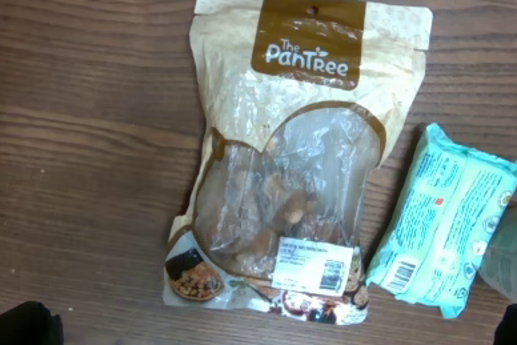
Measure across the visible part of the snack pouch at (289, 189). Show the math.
Physical size ~ 21.4 cm
Opposite edges: (274, 312), (314, 0)
Size in the image = sqrt((314 - 274)**2 + (312 - 0)**2) = 315 px
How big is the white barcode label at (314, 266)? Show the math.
Physical size ~ 4.9 cm
Opposite edges: (276, 261), (348, 272)
Size in the image = sqrt((348 - 276)**2 + (272 - 261)**2) = 73 px
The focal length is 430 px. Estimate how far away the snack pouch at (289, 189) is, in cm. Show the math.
Depth = focal length * physical size / size in the image = 430 * 21.4 / 315 = 29.2 cm
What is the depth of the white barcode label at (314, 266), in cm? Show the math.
Depth = focal length * physical size / size in the image = 430 * 4.9 / 73 = 28.9 cm
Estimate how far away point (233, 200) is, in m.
0.28
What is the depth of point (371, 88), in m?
0.28
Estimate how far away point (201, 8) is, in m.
0.29
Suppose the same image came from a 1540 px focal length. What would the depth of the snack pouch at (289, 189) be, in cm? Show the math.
Depth = focal length * physical size / size in the image = 1540 * 21.4 / 315 = 104.6 cm
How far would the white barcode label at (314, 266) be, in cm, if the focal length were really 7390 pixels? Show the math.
Depth = focal length * physical size / size in the image = 7390 * 4.9 / 73 = 496.0 cm
